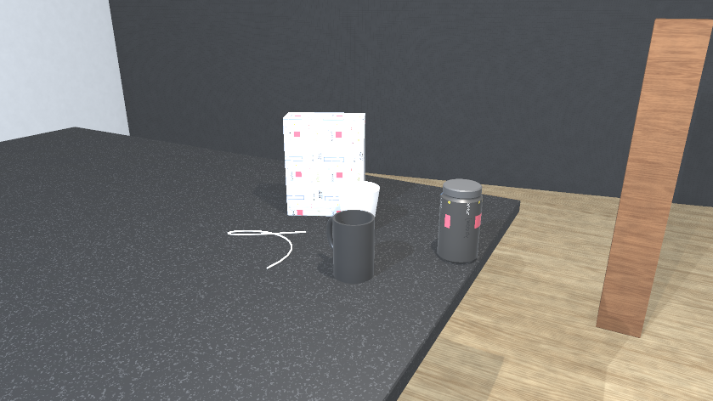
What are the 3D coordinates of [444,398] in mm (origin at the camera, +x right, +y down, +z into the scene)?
(293, 665, 1699)

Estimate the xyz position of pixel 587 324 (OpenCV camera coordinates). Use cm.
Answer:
(95.7, 51.6, 209.7)

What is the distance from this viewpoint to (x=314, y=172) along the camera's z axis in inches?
40.71

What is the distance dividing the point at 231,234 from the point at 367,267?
313mm

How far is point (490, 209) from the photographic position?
110.5cm

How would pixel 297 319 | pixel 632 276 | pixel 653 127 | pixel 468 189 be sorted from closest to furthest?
pixel 297 319 < pixel 468 189 < pixel 653 127 < pixel 632 276

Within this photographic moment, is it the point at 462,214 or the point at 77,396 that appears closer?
the point at 77,396

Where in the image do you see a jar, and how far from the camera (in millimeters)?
(460, 221), 834 millimeters

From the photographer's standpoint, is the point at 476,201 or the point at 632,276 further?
the point at 632,276

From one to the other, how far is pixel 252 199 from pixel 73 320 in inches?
20.08

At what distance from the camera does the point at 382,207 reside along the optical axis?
111.4 cm

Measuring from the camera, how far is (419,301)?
0.757 m

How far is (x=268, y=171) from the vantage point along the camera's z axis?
53.73 inches

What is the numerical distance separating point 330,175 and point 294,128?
0.119m

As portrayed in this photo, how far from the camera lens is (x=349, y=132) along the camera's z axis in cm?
100.0

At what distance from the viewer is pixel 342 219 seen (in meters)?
0.827

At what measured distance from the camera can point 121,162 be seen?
4.720 feet

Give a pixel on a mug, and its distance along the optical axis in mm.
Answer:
[352, 245], 781 mm

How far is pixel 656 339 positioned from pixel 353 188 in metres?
1.656

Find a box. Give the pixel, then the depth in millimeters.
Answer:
[321, 159], 1023 millimeters
